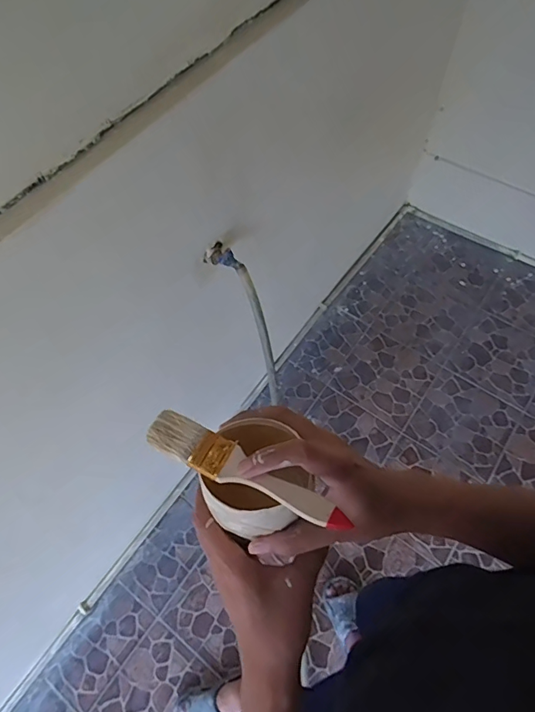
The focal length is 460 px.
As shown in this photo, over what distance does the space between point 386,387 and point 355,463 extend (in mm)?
1327

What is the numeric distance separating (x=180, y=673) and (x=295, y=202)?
55.44 inches

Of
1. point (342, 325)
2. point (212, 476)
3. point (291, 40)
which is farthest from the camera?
point (342, 325)

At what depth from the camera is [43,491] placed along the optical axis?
1500 millimetres

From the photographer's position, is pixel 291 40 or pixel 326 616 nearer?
pixel 291 40

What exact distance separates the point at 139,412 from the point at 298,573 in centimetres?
135.8

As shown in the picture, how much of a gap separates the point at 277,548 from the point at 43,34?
661mm

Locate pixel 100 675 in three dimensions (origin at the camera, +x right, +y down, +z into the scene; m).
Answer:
(-0.465, 0.888, 1.307)

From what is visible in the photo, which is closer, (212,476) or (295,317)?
(212,476)

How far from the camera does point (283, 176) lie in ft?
4.556

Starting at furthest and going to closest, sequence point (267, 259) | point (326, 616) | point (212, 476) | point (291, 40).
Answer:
point (267, 259) > point (326, 616) > point (291, 40) > point (212, 476)

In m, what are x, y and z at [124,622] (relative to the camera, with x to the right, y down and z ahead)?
(-0.415, 0.774, 1.361)

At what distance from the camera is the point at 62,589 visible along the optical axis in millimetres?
1452

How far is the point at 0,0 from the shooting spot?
21.55 inches

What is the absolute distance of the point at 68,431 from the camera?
1568 mm

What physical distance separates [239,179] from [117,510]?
1.162 m

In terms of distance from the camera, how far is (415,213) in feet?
6.425

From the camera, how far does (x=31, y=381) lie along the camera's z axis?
151.2 cm

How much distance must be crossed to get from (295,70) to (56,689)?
182.3cm

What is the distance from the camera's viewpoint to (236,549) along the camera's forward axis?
0.388 m

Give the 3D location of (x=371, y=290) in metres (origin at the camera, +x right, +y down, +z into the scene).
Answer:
(0.406, -0.258, 1.800)

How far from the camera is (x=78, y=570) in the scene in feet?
4.869

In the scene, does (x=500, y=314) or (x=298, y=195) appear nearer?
(x=298, y=195)
